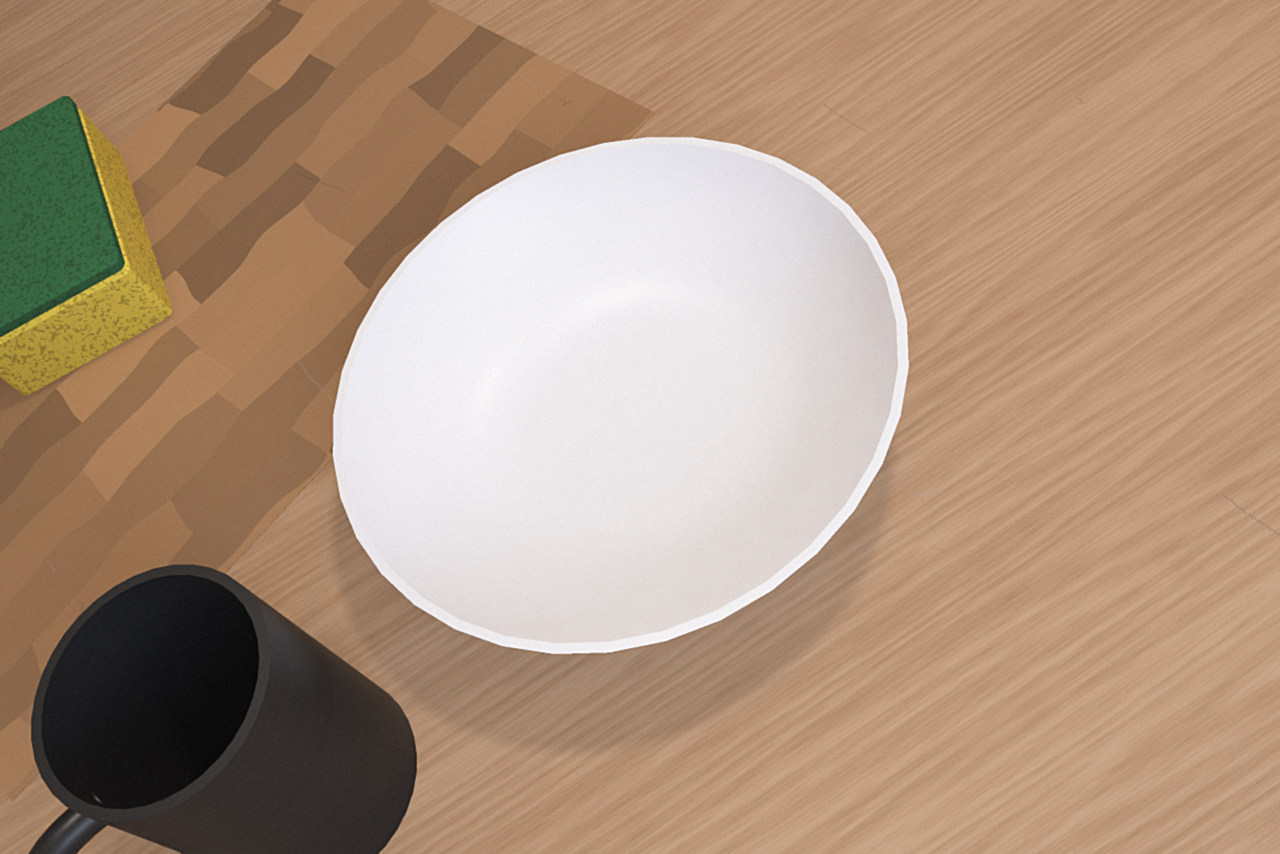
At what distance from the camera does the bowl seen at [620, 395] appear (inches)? 17.7
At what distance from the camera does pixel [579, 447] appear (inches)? 17.5
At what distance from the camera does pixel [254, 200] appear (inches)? 21.6
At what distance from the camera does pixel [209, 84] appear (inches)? 23.3
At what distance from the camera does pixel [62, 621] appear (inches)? 18.5
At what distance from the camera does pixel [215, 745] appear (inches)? 16.3
